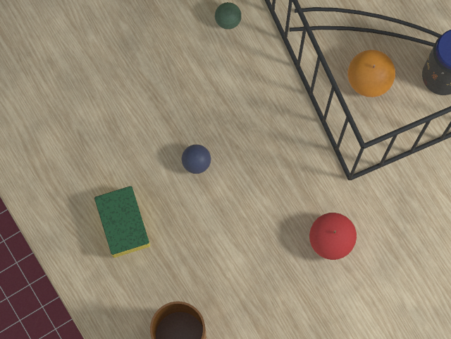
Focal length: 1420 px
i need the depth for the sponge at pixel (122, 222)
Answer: Around 2.02 meters.
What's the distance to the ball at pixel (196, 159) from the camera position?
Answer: Its depth is about 2.04 meters.
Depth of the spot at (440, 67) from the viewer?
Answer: Maybe 1.98 meters.
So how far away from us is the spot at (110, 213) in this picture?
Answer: 2.03 meters, roughly.
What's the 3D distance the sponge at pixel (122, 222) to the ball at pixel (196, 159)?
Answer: Straight line: 0.14 meters.
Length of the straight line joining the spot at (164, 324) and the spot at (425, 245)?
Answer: About 0.39 meters apart.
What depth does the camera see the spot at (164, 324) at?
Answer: About 2.03 meters.
